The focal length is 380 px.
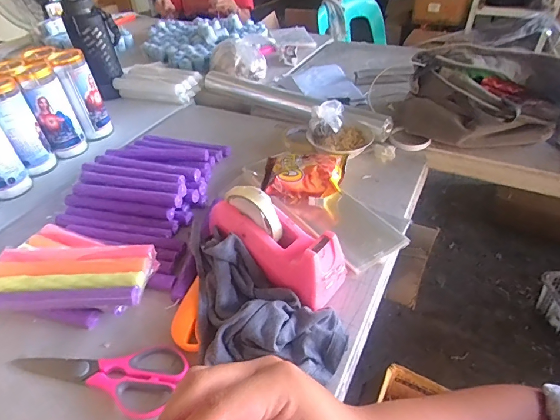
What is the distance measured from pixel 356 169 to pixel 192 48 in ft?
2.282

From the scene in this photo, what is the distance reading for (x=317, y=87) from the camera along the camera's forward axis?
93.8cm

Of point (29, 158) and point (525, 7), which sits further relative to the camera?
point (525, 7)

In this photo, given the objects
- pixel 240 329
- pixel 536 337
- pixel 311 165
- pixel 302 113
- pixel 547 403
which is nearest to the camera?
pixel 547 403

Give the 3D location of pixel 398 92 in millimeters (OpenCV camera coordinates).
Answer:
(280, -277, 890)

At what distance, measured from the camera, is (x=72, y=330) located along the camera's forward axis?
0.464 m

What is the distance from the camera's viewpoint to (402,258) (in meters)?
1.278

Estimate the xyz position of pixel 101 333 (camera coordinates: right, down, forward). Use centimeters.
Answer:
(-21.9, 15.2, 46.4)

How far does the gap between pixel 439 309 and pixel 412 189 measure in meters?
0.810

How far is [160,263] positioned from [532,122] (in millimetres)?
698

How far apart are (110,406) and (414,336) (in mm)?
1055

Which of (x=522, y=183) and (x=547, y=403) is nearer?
(x=547, y=403)

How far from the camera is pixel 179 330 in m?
0.446

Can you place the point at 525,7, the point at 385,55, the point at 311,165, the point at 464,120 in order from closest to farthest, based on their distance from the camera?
the point at 311,165 → the point at 464,120 → the point at 385,55 → the point at 525,7

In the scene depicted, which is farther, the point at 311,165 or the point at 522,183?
the point at 522,183

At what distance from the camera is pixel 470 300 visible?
4.280 ft

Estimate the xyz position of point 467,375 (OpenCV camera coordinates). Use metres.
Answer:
(0.558, 0.493, 1.122)

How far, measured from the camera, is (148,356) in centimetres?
43.0

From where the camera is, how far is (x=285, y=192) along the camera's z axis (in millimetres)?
618

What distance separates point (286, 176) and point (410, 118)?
0.317 m

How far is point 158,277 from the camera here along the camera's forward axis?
0.508 meters

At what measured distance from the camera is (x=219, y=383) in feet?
0.663

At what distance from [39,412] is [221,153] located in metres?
0.483
